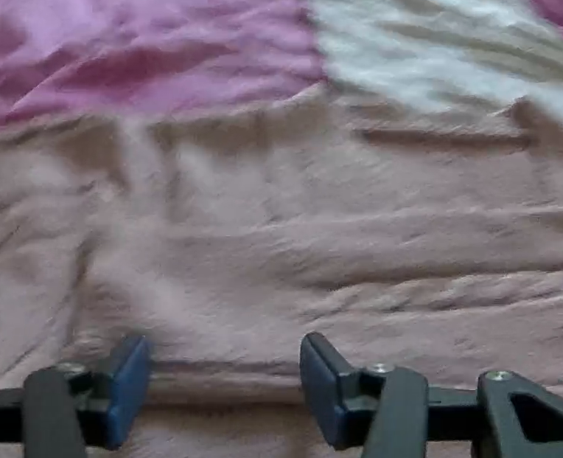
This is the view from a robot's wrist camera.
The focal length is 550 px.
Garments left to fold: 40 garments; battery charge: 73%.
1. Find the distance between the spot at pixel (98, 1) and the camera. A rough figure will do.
41cm
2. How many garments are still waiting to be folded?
There are 40 garments left to fold.
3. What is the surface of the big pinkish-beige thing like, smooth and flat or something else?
Wrinkled, with soft folds
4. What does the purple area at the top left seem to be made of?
Soft fabric
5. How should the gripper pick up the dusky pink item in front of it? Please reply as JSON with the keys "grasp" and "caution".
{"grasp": "pinch a raised fold or an edge between the two fingers", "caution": "lift slowly and avoid also catching what lies underneath"}
